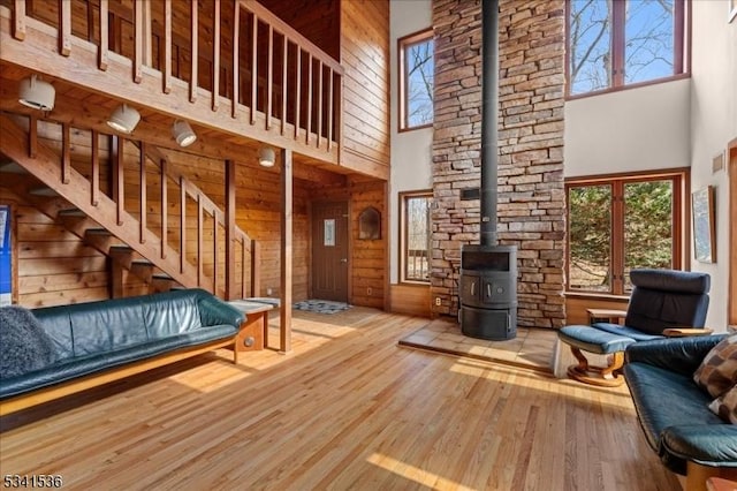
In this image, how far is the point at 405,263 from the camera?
596 cm

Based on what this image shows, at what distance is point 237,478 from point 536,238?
4320 millimetres

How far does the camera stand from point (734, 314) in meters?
2.79

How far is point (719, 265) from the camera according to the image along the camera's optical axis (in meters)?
3.08

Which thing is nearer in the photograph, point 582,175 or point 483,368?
point 483,368

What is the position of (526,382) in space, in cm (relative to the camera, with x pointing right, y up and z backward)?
(139, -120, -309)

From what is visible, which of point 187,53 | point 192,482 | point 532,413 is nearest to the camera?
point 192,482

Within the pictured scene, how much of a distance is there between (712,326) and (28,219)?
6.78 meters

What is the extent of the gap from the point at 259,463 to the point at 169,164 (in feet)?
11.3

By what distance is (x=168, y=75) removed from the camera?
2.59m

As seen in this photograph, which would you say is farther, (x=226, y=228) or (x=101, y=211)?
(x=226, y=228)

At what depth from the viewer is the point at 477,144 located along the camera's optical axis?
16.8 feet

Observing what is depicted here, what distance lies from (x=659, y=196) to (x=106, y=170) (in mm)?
6526

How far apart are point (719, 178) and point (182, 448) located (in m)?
4.65

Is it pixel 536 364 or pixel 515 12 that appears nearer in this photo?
pixel 536 364

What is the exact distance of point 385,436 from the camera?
7.36ft

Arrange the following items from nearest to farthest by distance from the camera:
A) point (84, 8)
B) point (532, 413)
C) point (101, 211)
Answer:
point (532, 413), point (101, 211), point (84, 8)

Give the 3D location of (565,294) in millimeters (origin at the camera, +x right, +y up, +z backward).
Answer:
(2597, -644, -4629)

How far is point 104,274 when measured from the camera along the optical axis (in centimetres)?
422

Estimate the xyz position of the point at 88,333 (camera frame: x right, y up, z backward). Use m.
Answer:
(-2.25, -0.71, -2.83)

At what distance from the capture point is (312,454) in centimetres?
205

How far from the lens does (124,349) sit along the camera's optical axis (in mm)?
2609

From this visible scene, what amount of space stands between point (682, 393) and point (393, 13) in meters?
6.31
